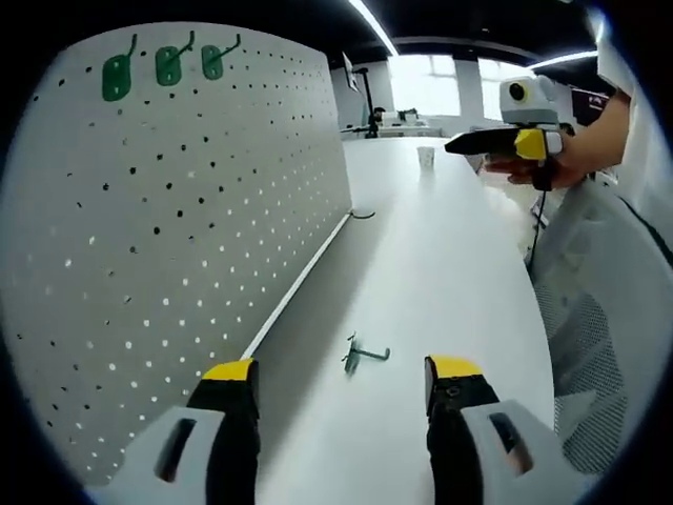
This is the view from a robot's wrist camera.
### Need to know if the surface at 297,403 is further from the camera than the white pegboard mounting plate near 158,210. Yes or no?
Yes

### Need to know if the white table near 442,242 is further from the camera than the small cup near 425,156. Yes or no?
No

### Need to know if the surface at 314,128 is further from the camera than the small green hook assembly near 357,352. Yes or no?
Yes

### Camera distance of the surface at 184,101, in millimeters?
Seen from the camera, the surface at 184,101 lies at a depth of 118 mm.

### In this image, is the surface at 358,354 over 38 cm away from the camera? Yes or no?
No

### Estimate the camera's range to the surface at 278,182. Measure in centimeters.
The estimated depth of the surface at 278,182 from the camera is 26.0 cm.

